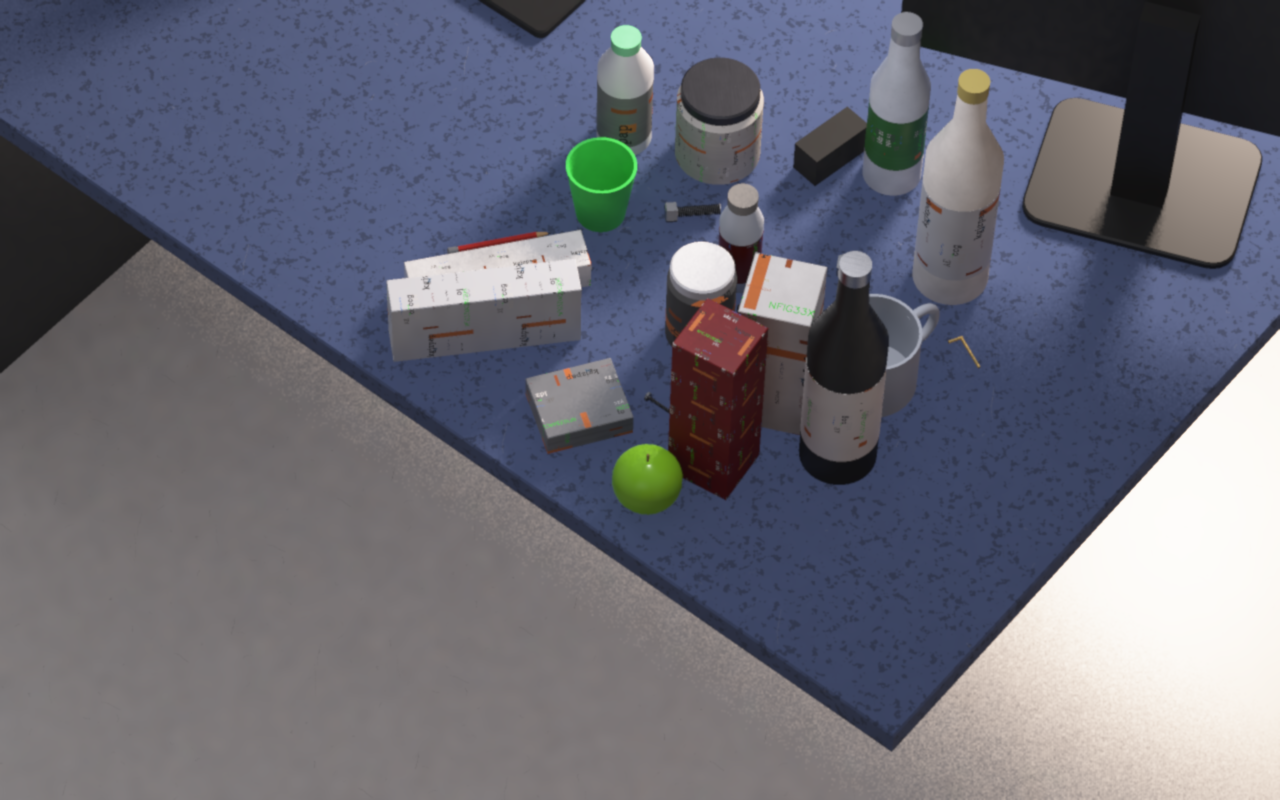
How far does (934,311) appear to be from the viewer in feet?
14.02

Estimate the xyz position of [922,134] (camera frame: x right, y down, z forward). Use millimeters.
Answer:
(282, -265, 4375)

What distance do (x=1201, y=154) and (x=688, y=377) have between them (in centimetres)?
68.2

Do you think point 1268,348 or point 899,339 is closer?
point 899,339

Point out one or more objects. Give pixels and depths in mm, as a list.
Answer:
- bottle [898, 112]: 4327 mm

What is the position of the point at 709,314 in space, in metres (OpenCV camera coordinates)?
(0.065, -0.080, 4.083)

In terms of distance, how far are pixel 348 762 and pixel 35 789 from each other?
348 mm

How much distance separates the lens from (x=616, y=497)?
4.21 m

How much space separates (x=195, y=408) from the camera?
16.964 feet

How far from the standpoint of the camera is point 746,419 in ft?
13.61

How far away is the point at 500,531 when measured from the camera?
16.656 feet

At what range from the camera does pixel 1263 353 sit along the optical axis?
5.25m

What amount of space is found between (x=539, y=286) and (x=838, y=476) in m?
0.34

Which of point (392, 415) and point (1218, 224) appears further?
point (392, 415)

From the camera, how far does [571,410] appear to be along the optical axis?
4.24 metres

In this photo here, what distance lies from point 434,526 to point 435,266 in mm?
804

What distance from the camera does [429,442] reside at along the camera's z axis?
5148mm
